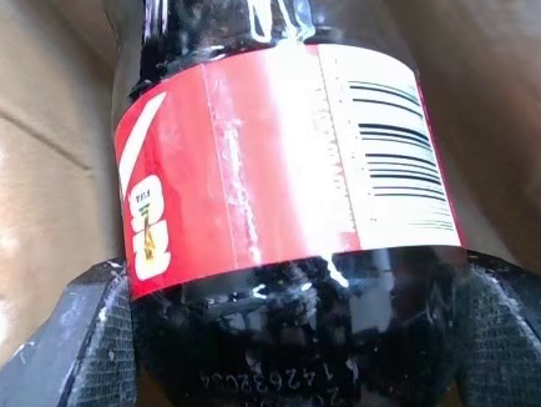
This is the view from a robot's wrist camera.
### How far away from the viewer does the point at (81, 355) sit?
Roughly 2.6 inches.

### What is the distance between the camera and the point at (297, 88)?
Roughly 2.9 inches.

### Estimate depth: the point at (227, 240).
Roughly 2.7 inches.

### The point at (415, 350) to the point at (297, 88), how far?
Roughly 1.7 inches.

